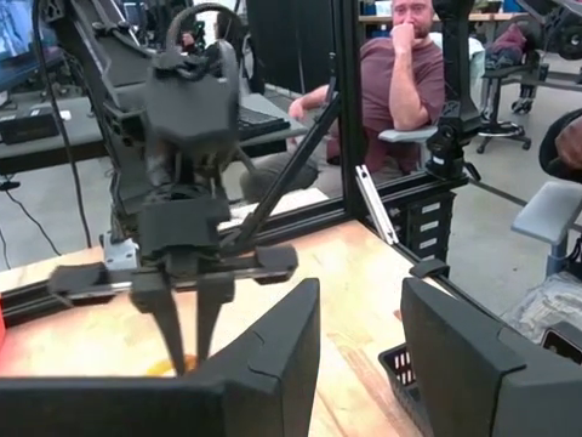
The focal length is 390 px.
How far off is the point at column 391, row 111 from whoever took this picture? Maybe 141.4 cm.
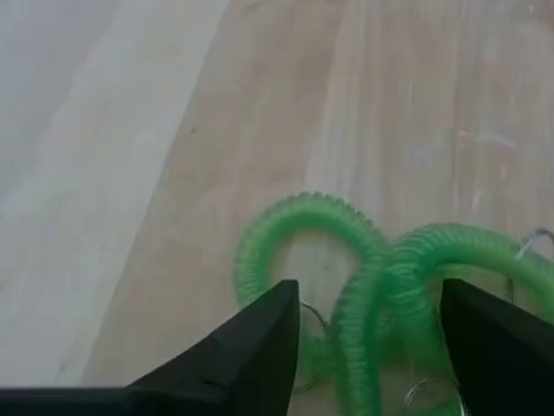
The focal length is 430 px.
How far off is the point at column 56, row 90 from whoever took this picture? Maybe 15.7 cm.
